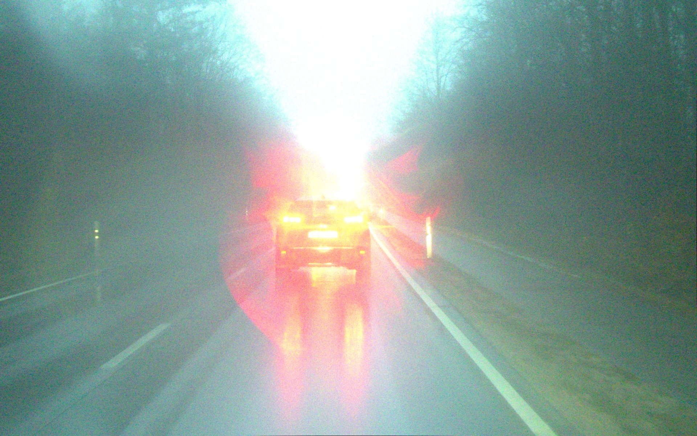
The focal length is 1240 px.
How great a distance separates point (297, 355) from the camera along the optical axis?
21529 mm

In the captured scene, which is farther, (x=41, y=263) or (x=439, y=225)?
(x=41, y=263)

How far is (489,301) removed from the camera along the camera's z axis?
18.9 m

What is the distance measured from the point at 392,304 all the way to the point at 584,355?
9.00 meters

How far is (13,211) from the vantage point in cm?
4265

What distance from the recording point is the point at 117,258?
106 ft

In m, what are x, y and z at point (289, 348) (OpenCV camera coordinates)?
(-0.98, 2.31, 21.46)

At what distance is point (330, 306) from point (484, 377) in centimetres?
1089

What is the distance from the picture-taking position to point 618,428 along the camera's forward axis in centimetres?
856

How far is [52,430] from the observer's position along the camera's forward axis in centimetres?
817

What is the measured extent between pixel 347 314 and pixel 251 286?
1.73 metres

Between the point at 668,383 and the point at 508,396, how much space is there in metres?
1.79

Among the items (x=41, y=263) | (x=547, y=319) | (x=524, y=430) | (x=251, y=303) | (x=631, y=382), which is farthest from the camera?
(x=41, y=263)

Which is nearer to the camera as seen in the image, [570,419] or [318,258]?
[570,419]

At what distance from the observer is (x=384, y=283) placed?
21633 mm

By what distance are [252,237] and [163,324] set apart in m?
7.60

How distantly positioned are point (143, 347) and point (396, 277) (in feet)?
31.0

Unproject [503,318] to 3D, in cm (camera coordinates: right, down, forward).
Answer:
(203, 135, 1610)

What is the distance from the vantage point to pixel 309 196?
71.1ft

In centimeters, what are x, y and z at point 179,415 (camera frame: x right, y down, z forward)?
(-116, 139, 864)

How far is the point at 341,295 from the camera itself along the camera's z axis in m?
21.7

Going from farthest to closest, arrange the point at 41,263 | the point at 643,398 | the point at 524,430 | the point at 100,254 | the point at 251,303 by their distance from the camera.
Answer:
the point at 41,263 > the point at 100,254 > the point at 251,303 > the point at 643,398 > the point at 524,430

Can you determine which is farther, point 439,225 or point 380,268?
point 439,225
